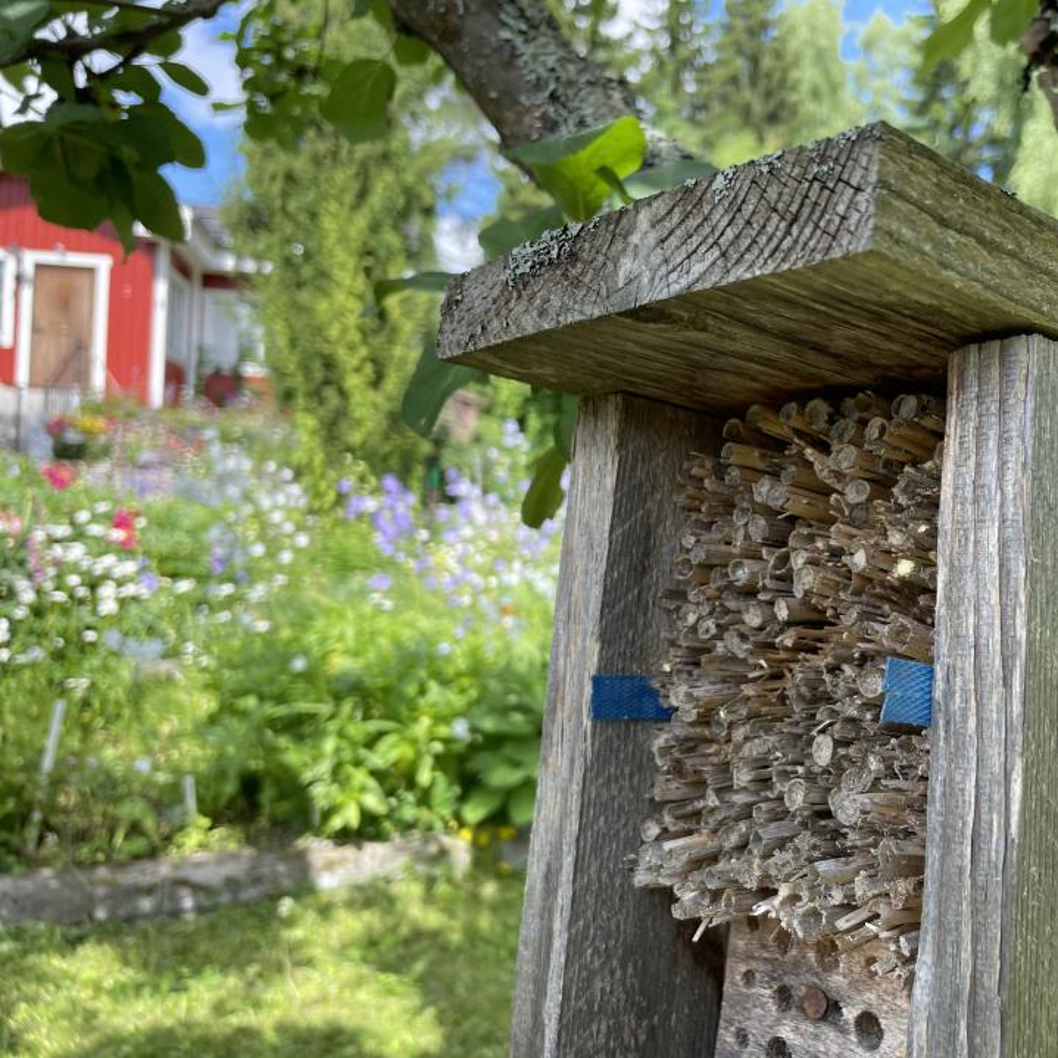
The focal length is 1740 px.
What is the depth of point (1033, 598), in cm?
44.9
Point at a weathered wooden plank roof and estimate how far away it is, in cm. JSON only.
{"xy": [852, 295], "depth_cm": 44.8}
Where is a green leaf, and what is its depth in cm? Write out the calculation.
Position in the image: (584, 164)
Opposite edges: (537, 180), (645, 143)
Size in the image = sqrt((645 - 537)**2 + (180 - 143)**2) = 114 px
True size ~ 3.4 cm
Distance from the camera = focal length * true size / size in the image = 1740 * 3.4 / 114 = 51.9 cm
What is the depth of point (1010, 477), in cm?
45.0
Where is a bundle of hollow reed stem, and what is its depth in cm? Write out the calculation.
Position in the image: (802, 680)
Opposite edges: (785, 927), (820, 402)
Size in the image = sqrt((820 - 785)**2 + (927 - 402)**2) = 526 px
True size ~ 14.7 cm
Distance from the camera = focal length * true size / size in the image = 1740 * 14.7 / 526 = 48.6 cm
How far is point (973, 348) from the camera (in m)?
0.455
